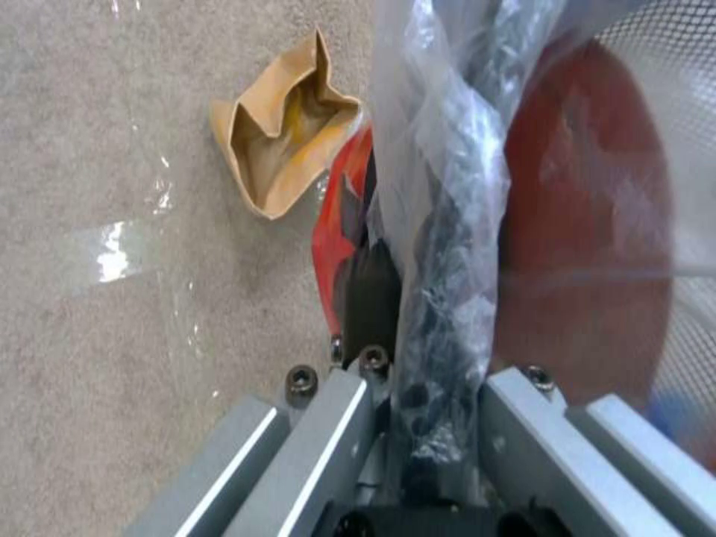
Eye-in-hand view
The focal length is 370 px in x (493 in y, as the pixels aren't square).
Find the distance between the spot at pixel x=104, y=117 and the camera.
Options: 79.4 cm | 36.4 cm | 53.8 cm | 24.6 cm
36.4 cm

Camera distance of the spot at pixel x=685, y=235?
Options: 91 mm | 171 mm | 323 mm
171 mm

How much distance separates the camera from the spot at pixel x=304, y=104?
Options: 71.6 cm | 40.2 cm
40.2 cm

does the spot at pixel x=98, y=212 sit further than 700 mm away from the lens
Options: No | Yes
No

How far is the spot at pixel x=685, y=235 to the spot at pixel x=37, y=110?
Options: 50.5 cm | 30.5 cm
50.5 cm

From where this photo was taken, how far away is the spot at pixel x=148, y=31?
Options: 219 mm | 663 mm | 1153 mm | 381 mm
381 mm

